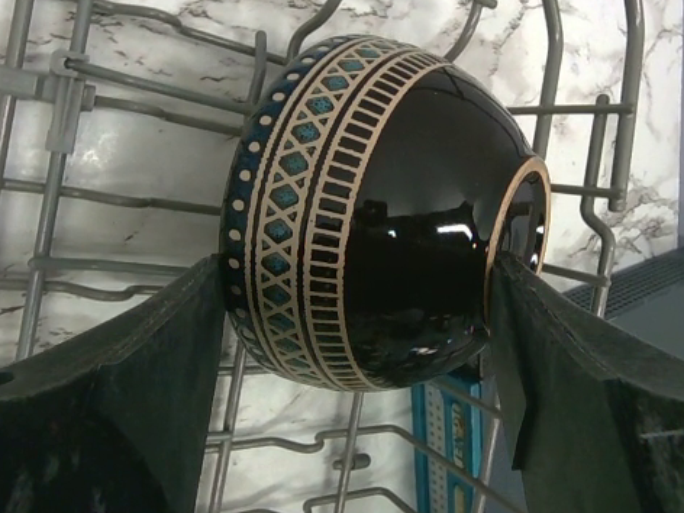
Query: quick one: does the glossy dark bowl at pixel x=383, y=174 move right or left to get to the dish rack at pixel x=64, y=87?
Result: Left
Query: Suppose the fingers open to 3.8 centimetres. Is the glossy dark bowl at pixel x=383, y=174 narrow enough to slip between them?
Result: No
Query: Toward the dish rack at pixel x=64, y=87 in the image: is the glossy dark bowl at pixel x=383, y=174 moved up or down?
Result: Up
